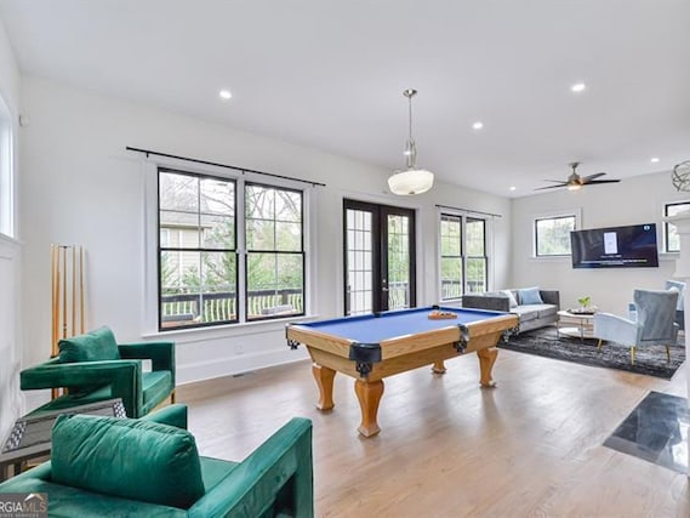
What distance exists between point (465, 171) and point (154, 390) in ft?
18.0

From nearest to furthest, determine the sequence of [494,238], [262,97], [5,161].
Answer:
[5,161], [262,97], [494,238]

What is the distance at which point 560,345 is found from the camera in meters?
5.12

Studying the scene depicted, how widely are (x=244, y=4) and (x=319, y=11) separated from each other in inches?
18.3

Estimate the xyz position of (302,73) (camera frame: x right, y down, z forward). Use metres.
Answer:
(-0.35, -1.57, 2.99)

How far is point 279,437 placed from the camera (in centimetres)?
125

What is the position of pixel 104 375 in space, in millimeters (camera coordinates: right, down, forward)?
(-1474, 718, 2229)

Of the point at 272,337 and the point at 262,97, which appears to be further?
the point at 272,337

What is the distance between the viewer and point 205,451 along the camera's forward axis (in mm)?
2402

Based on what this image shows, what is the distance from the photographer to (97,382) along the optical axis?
2239 mm

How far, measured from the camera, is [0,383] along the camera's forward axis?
2.38 metres

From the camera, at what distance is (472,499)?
1.85m

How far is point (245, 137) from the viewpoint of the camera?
14.2 feet

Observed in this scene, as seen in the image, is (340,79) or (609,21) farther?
(340,79)

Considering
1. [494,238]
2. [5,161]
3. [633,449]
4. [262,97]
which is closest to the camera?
[633,449]

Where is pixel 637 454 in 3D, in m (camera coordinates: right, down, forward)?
(1.91, 1.27, 2.20)

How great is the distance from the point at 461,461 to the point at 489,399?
1.14 m

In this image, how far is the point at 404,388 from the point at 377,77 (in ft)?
9.63

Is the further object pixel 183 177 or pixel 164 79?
pixel 183 177

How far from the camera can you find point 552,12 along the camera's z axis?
2203mm

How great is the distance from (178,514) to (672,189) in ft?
26.7

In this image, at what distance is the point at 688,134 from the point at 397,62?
13.5 feet

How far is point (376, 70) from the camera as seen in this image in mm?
2915
